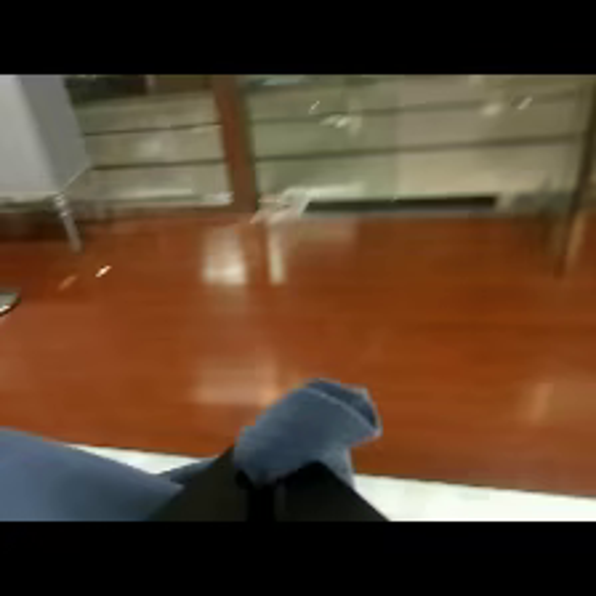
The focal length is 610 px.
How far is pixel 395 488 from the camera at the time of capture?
0.85m

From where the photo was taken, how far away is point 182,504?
0.453 feet

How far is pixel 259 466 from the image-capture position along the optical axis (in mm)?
154

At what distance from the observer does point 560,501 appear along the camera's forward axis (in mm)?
804

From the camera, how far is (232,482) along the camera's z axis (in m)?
0.15

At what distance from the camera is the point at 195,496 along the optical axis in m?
0.14

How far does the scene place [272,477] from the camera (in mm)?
157
